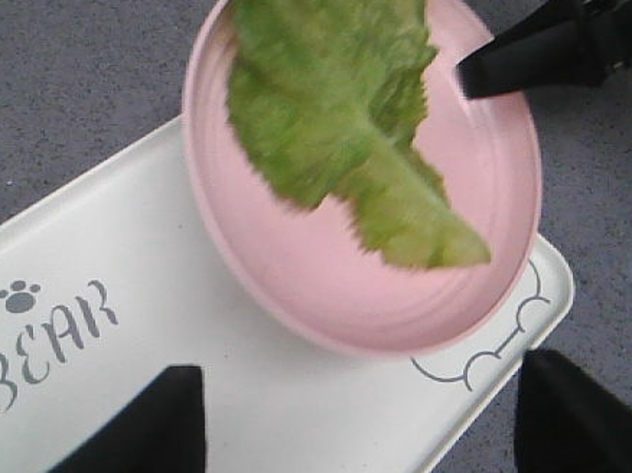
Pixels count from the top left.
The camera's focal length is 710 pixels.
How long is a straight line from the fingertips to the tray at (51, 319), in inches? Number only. 13.0
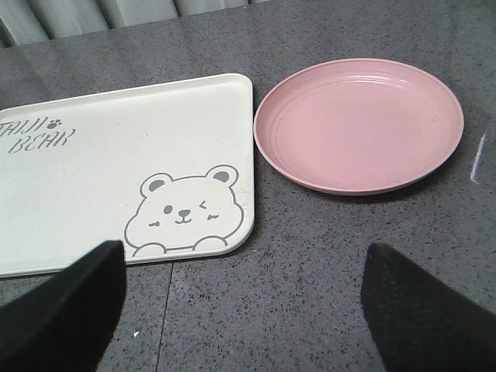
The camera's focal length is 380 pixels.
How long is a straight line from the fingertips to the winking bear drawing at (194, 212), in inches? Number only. 10.2
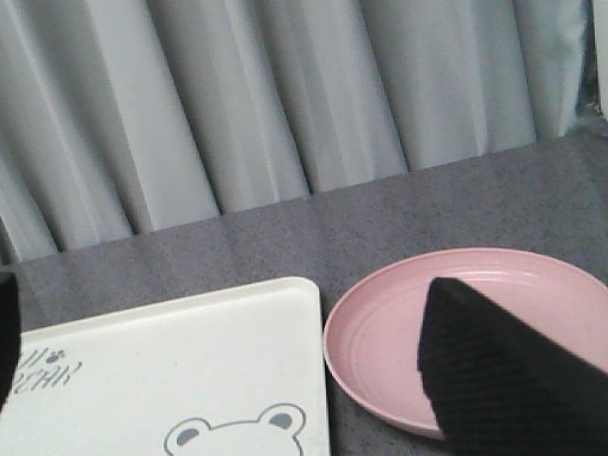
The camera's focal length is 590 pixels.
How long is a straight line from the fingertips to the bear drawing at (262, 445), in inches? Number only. 12.8
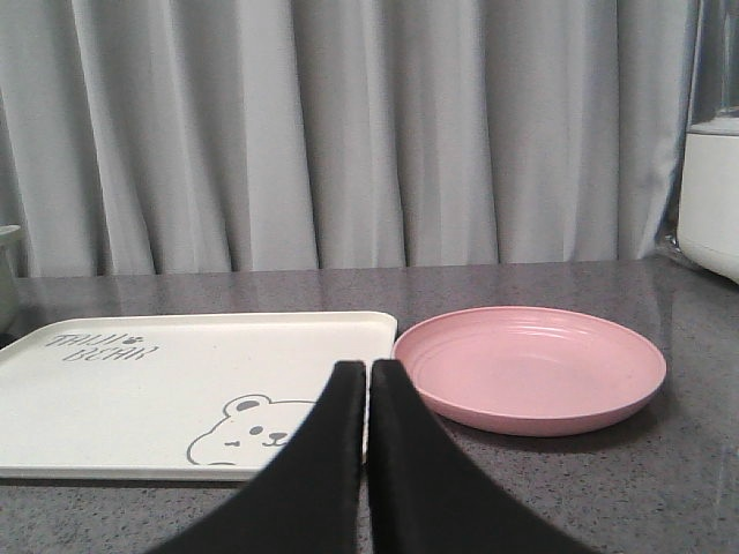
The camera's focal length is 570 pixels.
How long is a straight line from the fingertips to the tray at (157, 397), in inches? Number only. 15.4
